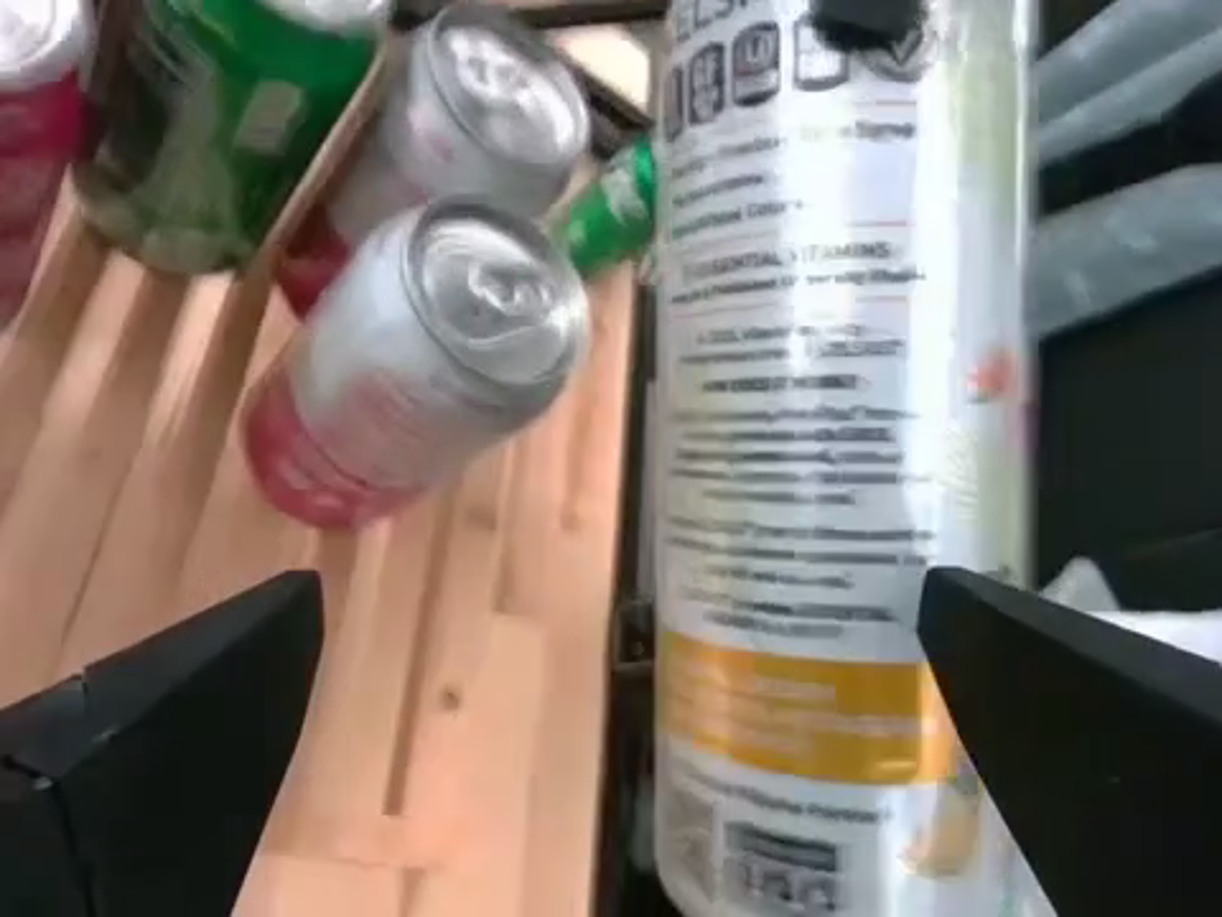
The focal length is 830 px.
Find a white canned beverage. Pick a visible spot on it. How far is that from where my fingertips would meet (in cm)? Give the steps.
Where the fingertips would meet: pixel (631, 609), depth ≈ 11.0 cm
White canned beverage: pixel (841, 472), depth ≈ 11.3 cm
Forward = object depth - fingertip depth = 11.3 - 11.0 = 0.3 cm
Right of the fingertips ≈ 2.9 cm
Down from the fingertips ≈ -1.8 cm
Total distance = √(forward² + right² + down²) = √(0.3² + 2.9² + (-1.8)²) = 3.4 cm
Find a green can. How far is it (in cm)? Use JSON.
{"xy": [225, 77], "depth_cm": 20.5}
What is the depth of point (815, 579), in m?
0.114
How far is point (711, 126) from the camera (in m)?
0.121
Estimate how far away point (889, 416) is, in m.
0.112
